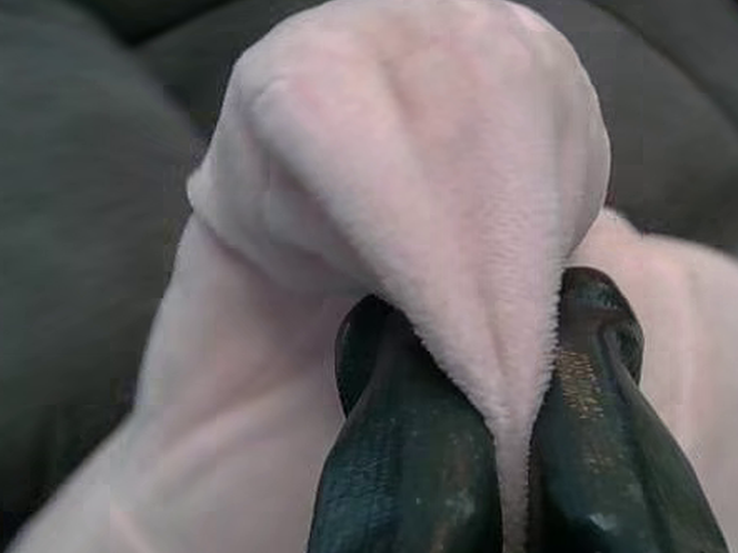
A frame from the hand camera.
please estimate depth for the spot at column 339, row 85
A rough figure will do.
About 8 cm.
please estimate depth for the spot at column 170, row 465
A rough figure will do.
About 13 cm.
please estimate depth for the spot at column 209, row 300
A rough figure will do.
About 12 cm.
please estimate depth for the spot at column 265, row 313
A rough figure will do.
About 12 cm.
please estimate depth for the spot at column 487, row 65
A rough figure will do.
About 8 cm.
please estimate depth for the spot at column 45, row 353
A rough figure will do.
About 32 cm.
